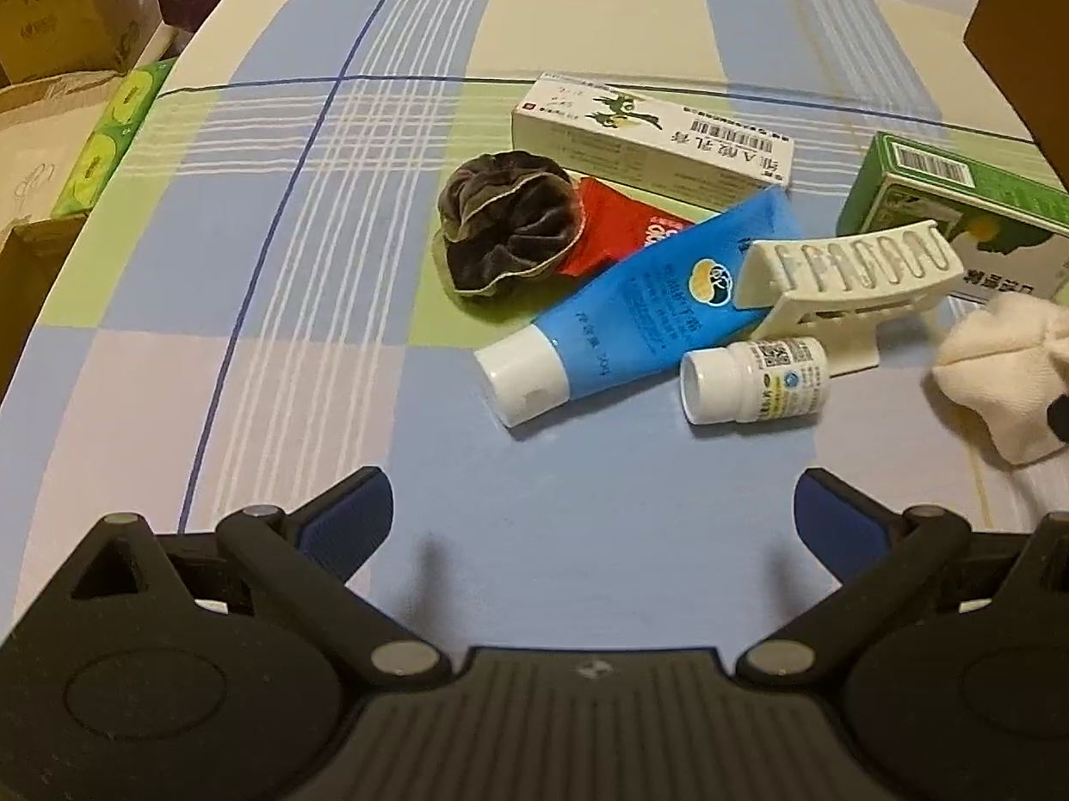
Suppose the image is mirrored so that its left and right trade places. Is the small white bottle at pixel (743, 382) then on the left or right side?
left
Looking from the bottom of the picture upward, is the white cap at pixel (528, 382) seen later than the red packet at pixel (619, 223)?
no
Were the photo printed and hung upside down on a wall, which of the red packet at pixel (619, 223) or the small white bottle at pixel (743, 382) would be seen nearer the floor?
the red packet
